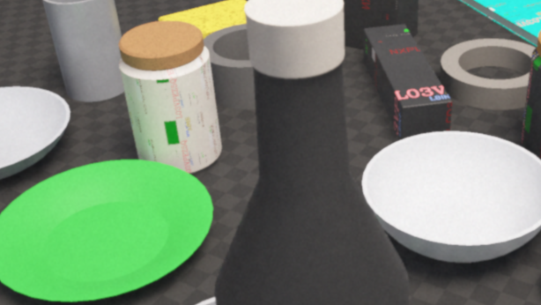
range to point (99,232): 62.9 cm.
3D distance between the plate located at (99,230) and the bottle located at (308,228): 40.6 cm.
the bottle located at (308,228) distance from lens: 25.8 cm.
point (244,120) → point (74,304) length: 27.5 cm.
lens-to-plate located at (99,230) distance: 63.1 cm.
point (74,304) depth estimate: 56.7 cm.
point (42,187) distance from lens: 66.1 cm.
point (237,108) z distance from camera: 78.8 cm.
